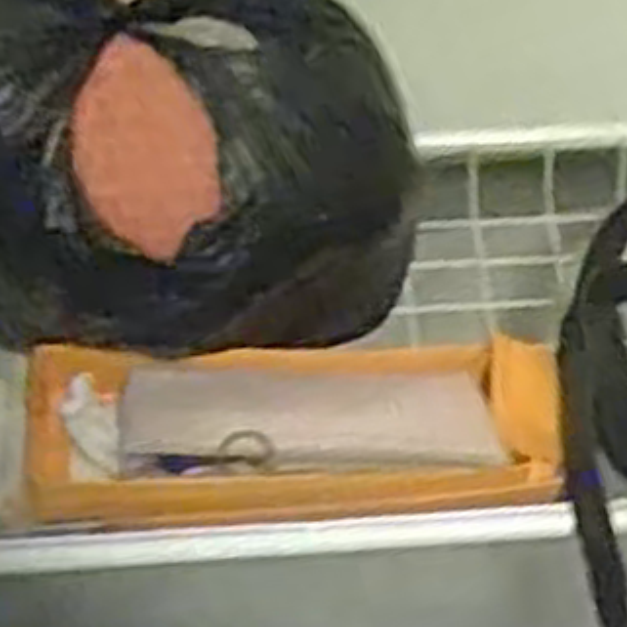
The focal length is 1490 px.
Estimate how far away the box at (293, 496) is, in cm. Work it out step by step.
Endpoints: (23, 439), (557, 428)
Actual span ≈ 29.4 cm
Span in the image = √((557 − 23)² + (439 − 428)²) = 534 px
Distance = focal length × actual span / span in the image = 1490 × 29.4 / 534 = 82.0 cm
